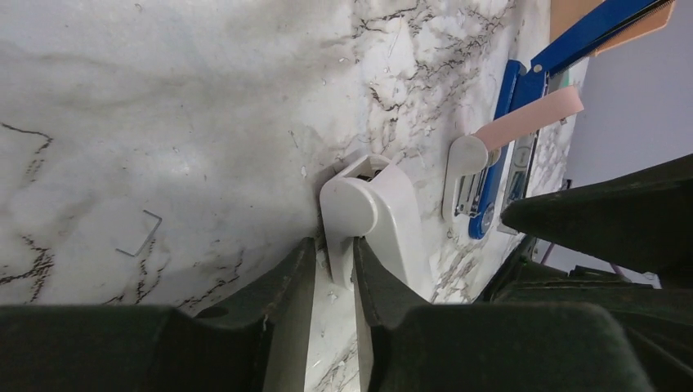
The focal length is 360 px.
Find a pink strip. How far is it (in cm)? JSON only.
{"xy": [559, 105], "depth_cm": 19.3}
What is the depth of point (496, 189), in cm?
31.5
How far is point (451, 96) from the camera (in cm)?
22.2
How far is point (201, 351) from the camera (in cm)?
4.6
